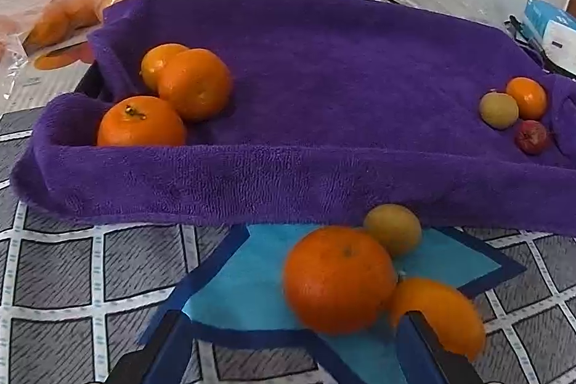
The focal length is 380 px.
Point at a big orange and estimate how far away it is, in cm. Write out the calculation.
Location: (339, 276)
Edge pixels: (312, 329), (361, 231)
Apparent span = sqrt((361 - 312)^2 + (329 - 231)^2) = 110 px
True span ≈ 3.8 cm
Distance from the camera = focal length * true span / apparent span = 380 * 3.8 / 110 = 13.1 cm
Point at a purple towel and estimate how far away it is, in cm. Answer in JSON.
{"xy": [353, 109], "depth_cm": 22.0}
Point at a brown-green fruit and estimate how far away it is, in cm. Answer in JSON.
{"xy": [497, 109], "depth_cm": 21.9}
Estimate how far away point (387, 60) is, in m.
0.270
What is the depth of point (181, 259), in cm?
14.8
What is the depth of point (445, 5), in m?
0.359
